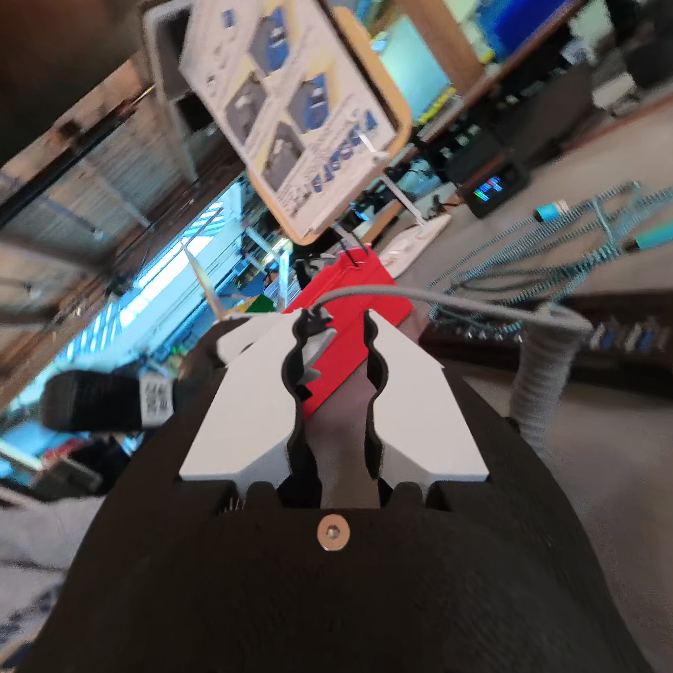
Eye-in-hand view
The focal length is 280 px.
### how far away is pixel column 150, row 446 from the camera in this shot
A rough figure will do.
It's 7 cm away.

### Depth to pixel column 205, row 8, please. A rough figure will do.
Its depth is about 52 cm.

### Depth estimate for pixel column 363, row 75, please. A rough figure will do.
It's 44 cm away.

